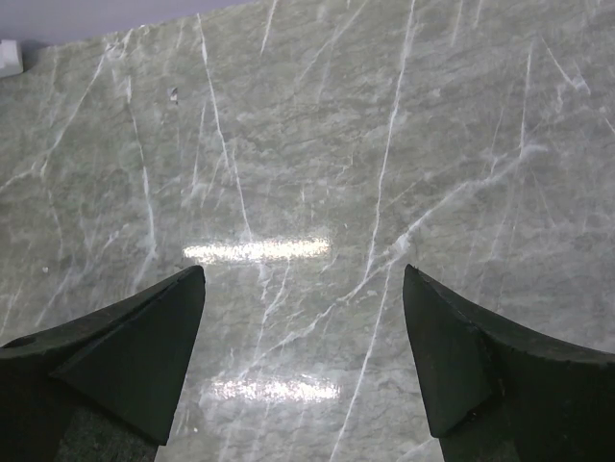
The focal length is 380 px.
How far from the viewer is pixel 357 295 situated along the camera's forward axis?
0.360 m

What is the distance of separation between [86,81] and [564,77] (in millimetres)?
508

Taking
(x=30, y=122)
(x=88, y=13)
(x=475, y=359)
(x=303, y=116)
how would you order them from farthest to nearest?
(x=30, y=122) > (x=88, y=13) > (x=303, y=116) > (x=475, y=359)

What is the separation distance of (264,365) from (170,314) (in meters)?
0.282

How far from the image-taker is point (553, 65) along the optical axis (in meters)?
0.335

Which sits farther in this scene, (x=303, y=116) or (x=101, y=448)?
(x=303, y=116)

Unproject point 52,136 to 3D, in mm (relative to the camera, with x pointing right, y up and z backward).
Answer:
(-317, 112, -451)

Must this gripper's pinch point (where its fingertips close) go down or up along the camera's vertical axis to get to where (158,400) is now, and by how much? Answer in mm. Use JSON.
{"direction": "down", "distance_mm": 30}

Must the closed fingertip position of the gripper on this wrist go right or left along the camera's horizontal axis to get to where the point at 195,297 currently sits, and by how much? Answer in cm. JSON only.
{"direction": "left", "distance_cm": 3.9}

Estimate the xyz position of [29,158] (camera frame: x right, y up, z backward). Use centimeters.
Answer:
(-34.9, 8.6, -45.7)

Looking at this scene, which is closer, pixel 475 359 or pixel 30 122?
pixel 475 359

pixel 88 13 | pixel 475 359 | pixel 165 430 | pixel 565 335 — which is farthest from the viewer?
pixel 88 13

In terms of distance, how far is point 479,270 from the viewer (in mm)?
337

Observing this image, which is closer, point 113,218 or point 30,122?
point 113,218

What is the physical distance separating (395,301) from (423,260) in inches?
1.82

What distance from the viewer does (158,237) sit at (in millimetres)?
411

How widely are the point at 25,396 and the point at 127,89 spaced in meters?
0.451

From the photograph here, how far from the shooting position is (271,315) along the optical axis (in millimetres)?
377

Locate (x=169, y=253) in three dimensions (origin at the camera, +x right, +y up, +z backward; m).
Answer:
(-0.157, -0.026, -0.406)

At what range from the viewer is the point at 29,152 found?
45.7cm

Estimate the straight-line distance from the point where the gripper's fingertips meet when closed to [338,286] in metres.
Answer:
0.220

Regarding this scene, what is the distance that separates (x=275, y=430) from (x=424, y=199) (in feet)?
0.872

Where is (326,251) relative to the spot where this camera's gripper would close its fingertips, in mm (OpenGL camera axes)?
(16, -4, -220)

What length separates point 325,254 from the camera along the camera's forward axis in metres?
0.369

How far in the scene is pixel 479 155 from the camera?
1.129 feet

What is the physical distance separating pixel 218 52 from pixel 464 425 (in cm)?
42.4

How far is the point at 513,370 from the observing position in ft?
0.218
